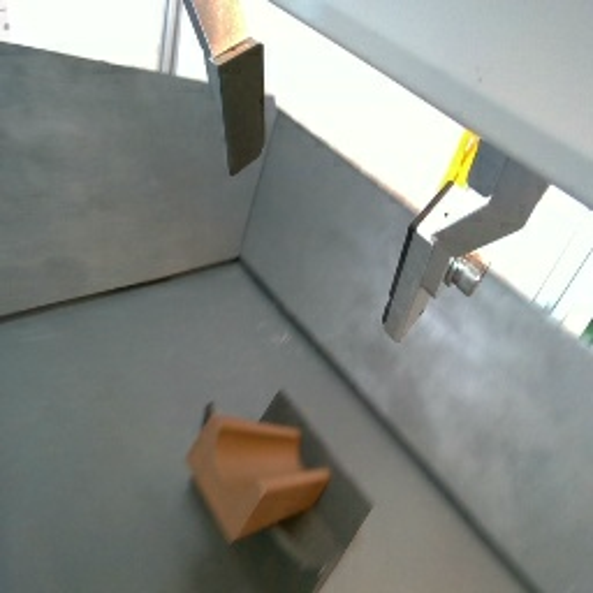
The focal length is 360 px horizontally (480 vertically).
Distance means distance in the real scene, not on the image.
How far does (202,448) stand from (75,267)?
27.5cm

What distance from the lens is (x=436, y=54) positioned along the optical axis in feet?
0.22

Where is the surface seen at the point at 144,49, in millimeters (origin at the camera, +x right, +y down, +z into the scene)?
(-374, -483, 929)

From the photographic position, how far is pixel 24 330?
35.6cm

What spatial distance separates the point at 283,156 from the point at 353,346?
0.28m

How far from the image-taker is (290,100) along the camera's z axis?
28.00 inches

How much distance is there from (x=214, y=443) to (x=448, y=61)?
190mm

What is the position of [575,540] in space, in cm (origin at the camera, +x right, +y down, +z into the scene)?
(28.6, 18.2, 36.1)

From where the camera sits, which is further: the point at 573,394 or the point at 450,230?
the point at 573,394

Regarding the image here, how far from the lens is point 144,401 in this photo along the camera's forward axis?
35.0 cm

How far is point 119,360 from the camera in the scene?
0.37 m

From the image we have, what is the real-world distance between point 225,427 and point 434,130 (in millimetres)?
497

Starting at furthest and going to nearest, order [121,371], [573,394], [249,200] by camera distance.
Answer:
1. [249,200]
2. [573,394]
3. [121,371]

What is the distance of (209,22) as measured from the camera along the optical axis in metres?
0.12

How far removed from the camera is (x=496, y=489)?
389mm

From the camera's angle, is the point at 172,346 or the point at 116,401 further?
the point at 172,346

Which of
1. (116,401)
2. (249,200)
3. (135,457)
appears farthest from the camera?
(249,200)

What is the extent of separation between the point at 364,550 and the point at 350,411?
0.434 ft

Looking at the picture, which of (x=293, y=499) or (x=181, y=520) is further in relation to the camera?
(x=181, y=520)

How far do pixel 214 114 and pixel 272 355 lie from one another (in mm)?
292

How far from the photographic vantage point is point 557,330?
42.4cm

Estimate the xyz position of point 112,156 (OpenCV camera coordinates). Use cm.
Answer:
(-21.3, -12.9, 43.3)

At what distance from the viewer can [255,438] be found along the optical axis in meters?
0.26
